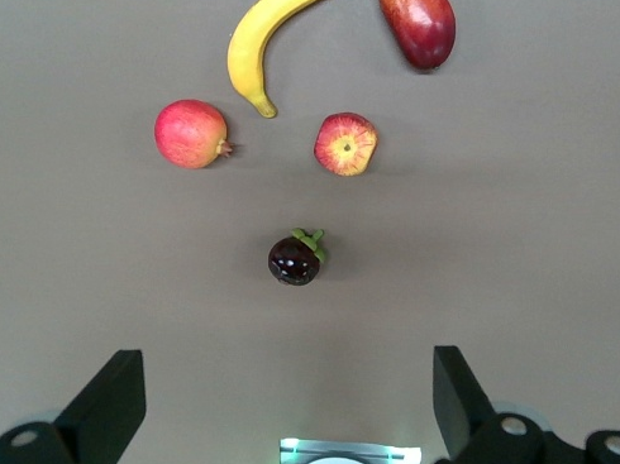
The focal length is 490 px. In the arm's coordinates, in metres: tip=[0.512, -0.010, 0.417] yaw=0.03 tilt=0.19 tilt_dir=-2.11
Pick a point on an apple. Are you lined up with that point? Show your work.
Apple: at (346, 143)
Spot straight below the gripper: (348, 147)
Error right in the image ≈ -0.003 m
Error up in the image ≈ 0.004 m
Image right, in the arm's axes = (cos(yaw), sin(yaw)) = (cos(0.03), sin(0.03)) = (1.000, 0.030)
Image up, in the arm's axes = (-sin(yaw), cos(yaw)) = (-0.030, 1.000)
Move = error right × image right + error up × image up = -0.003 × (1.000, 0.030) + 0.004 × (-0.030, 1.000) = (-0.003, 0.004) m
New position = tip + move = (0.512, -0.010) + (-0.003, 0.004) = (0.509, -0.006) m
Distance to move = √((-0.003)² + 0.004²) = 0.005 m
Lined up (within 0.02 m)? 0.005 < 0.02, so yes
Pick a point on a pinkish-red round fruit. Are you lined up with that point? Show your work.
Pinkish-red round fruit: at (190, 129)
Spot straight below the gripper: (348, 147)
Error right in the image ≈ -0.167 m
Error up in the image ≈ 0.021 m
Image right, in the arm's axes = (cos(yaw), sin(yaw)) = (cos(0.03), sin(0.03)) = (1.000, 0.030)
Image up, in the arm's axes = (-sin(yaw), cos(yaw)) = (-0.030, 1.000)
Move = error right × image right + error up × image up = -0.167 × (1.000, 0.030) + 0.021 × (-0.030, 1.000) = (-0.168, 0.016) m
New position = tip + move = (0.512, -0.010) + (-0.168, 0.016) = (0.344, 0.006) m
Distance to move = √((-0.168)² + 0.016²) = 0.169 m
Lined up (within 0.02 m)? 0.169 ≥ 0.02, so no
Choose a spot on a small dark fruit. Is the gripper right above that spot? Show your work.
Small dark fruit: at (297, 256)
Spot straight below the gripper: (348, 147)
Error right in the image ≈ -0.060 m
Error up in the image ≈ -0.129 m
Image right, in the arm's axes = (cos(yaw), sin(yaw)) = (cos(0.03), sin(0.03)) = (1.000, 0.030)
Image up, in the arm's axes = (-sin(yaw), cos(yaw)) = (-0.030, 1.000)
Move = error right × image right + error up × image up = -0.060 × (1.000, 0.030) + (-0.129) × (-0.030, 1.000) = (-0.056, -0.131) m
New position = tip + move = (0.512, -0.010) + (-0.056, -0.131) = (0.456, -0.141) m
Distance to move = √((-0.056)² + (-0.131)²) = 0.142 m
Lined up (within 0.02 m)? 0.142 ≥ 0.02, so no
